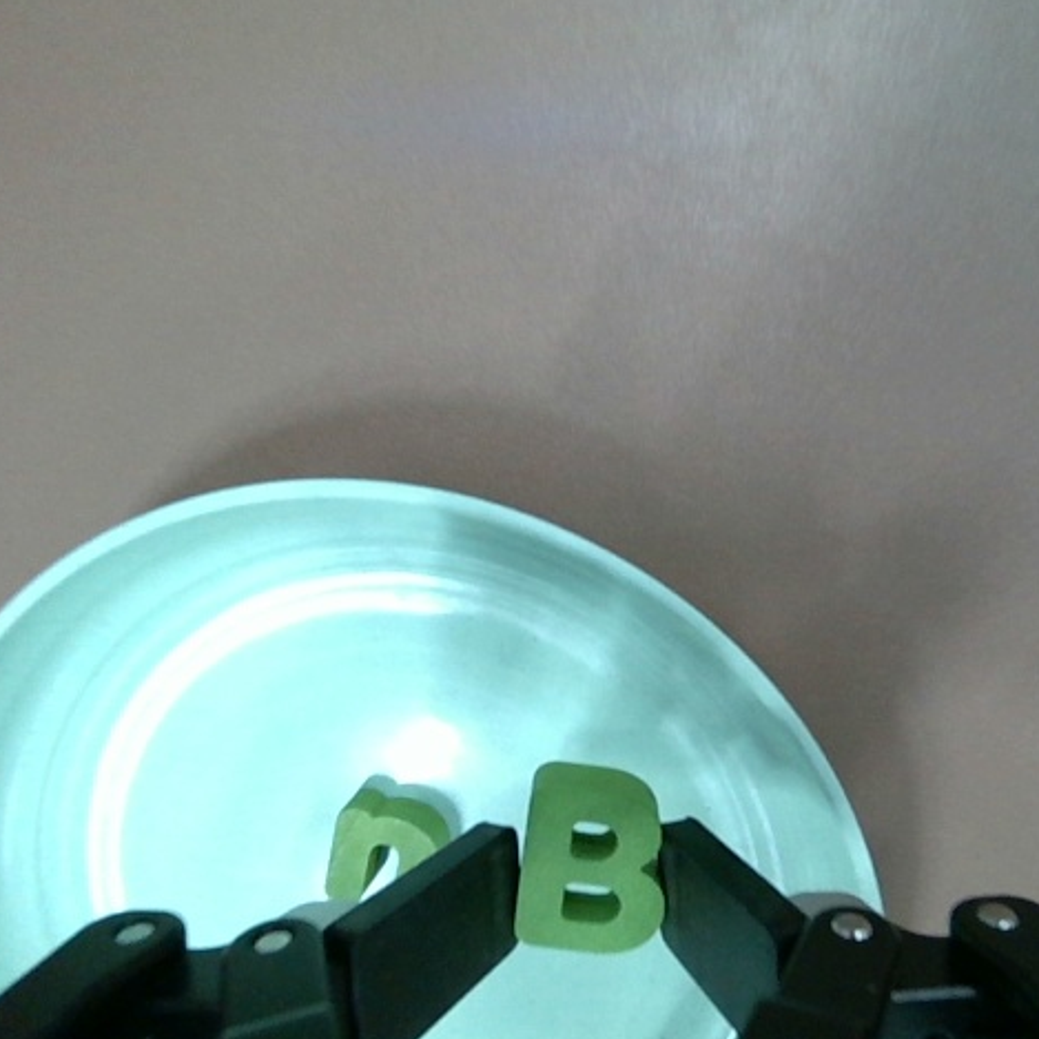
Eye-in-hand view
Would a 4.7 centimetres slot accommodate the green letter at (590,893) widthwise? Answer yes or no.
Yes.
